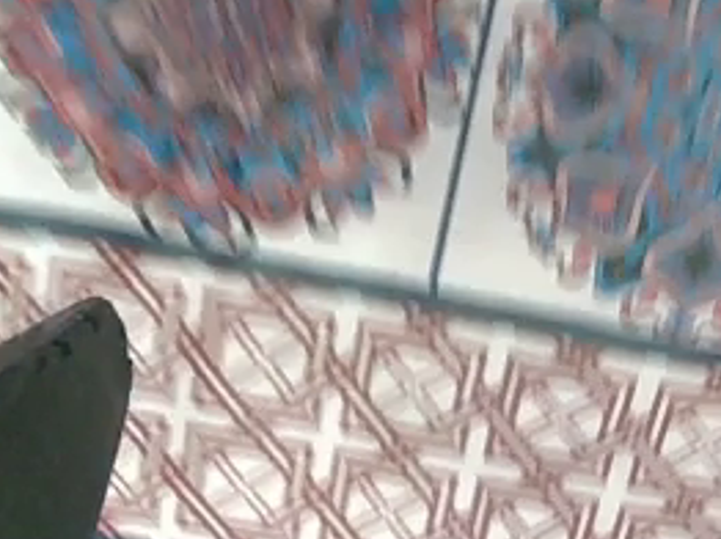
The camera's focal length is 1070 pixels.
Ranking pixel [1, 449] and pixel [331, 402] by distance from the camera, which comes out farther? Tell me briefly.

I'd go with pixel [331, 402].

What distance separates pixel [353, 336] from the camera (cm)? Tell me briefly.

Looks like 26.9 cm.

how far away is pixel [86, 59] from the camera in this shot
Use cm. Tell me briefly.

It's 24.7 cm away.

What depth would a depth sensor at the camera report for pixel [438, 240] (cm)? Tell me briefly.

Depth: 25.6 cm.

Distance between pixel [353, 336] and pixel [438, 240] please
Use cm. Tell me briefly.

The distance is about 3.4 cm.

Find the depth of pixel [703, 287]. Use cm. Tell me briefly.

25.3 cm, roughly.

